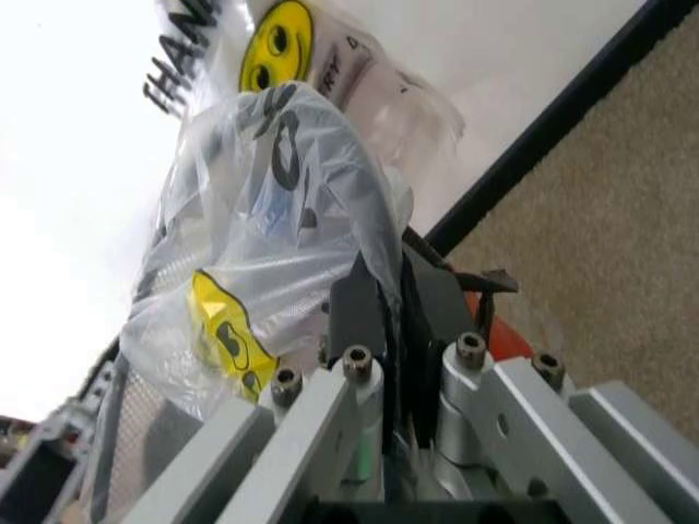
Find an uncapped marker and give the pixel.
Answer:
not found
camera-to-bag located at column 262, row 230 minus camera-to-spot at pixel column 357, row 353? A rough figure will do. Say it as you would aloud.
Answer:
seventy-two millimetres
